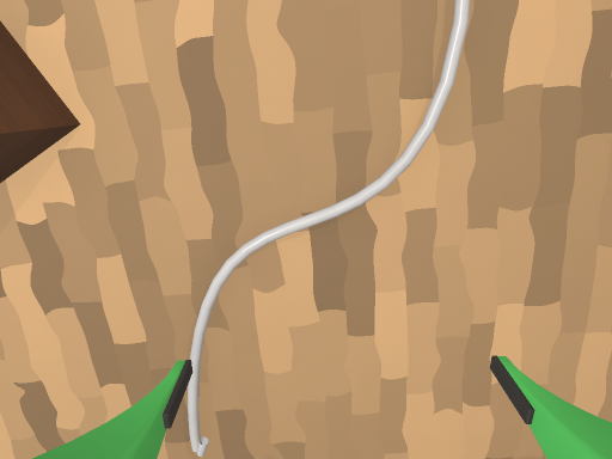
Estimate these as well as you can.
Question: Please report the distance between the lens and the point at column 176, row 8. [centimetres] A rough figure will do. Leave out the unit.
Answer: 18

Question: I'm wondering how far the point at column 331, row 26 is from the point at column 160, row 291. [centimetres] A rough figure will do. Leave out the unit.
Answer: 16

Question: Please report the distance between the lens and the point at column 160, row 291. [centimetres] A rough figure will do. Leave out the unit.
Answer: 22

Question: does the point at column 275, row 55 sit further than 9 centimeters away from the lens
Answer: yes

Question: distance camera the point at column 38, row 114
[centimetres] A rough figure will do. Leave out the unit.
Answer: 17

Question: Range to the point at column 126, row 47 in centimetres? A rough figure will do. Leave out the unit.
Answer: 19

